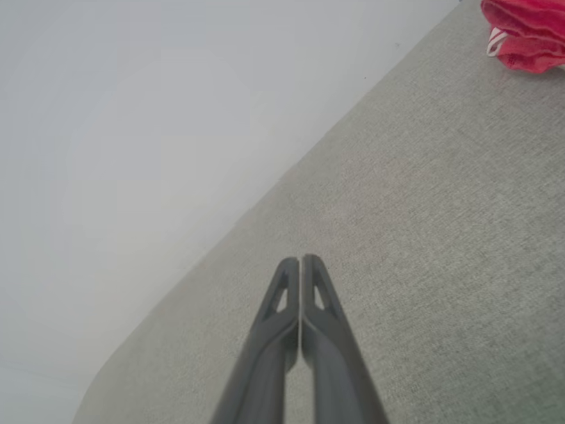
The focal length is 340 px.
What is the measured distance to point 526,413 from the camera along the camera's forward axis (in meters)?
0.123

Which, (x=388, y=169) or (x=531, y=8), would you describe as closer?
(x=531, y=8)

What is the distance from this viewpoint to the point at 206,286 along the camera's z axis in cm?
40.6

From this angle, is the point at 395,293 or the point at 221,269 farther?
the point at 221,269

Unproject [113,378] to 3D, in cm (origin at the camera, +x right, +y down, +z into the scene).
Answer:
(-25.4, 25.1, 52.2)

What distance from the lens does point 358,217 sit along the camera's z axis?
248 millimetres

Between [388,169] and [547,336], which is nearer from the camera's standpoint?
[547,336]

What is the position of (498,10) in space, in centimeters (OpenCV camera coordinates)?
(12.6, -11.8, 18.9)

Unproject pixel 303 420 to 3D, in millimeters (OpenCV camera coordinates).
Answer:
(12, 119, 195)

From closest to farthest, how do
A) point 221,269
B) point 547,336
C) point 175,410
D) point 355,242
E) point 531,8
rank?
point 547,336
point 531,8
point 355,242
point 175,410
point 221,269

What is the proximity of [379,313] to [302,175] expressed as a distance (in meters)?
0.208

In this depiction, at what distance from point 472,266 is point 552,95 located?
10.8 cm

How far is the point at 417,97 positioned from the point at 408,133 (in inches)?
1.79

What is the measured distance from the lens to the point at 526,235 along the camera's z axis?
15.2cm

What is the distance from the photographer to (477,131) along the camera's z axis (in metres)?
0.207

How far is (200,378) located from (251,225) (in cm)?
17.0

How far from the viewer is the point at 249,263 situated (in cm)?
34.5

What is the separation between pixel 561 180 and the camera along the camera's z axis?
15.2 cm

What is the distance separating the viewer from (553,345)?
12.6 centimetres

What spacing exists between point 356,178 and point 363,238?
6.5 cm

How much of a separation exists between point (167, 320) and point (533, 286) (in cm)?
41.2

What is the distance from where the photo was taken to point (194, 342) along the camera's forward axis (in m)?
0.346

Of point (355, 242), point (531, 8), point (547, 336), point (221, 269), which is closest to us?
point (547, 336)
